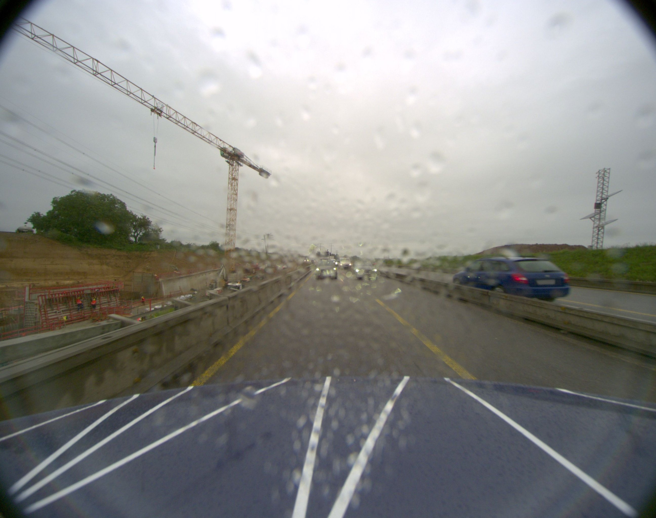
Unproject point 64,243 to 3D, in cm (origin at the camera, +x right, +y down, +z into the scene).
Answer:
(-5945, -412, 5182)

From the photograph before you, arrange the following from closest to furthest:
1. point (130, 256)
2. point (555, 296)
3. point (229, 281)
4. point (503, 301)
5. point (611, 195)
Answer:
point (555, 296)
point (503, 301)
point (611, 195)
point (229, 281)
point (130, 256)

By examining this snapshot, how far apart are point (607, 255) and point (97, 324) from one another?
174ft

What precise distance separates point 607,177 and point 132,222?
10492cm

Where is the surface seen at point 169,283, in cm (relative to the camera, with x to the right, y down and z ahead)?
(-3488, 471, 5020)

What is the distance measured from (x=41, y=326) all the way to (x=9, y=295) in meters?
18.0

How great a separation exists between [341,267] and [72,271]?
5739 cm

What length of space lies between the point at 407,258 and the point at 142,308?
63800mm

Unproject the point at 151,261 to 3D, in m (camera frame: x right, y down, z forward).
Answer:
(-43.10, 0.08, 55.87)

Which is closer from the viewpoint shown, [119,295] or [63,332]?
[63,332]

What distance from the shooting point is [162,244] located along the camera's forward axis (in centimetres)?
6774

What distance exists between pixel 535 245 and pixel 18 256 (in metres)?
96.1

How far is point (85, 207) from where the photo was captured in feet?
183

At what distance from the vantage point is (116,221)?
5954 centimetres

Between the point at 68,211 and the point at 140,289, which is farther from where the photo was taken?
the point at 68,211

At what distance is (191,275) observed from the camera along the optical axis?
58.8 m

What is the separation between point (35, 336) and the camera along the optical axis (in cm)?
2538

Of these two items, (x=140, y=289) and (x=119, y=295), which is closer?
(x=119, y=295)

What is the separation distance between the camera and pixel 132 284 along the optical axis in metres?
48.6

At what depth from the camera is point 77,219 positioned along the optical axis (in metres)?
58.0

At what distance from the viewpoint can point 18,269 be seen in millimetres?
43647

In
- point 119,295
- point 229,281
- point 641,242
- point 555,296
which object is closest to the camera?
point 555,296

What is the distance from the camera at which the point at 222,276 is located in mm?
55065
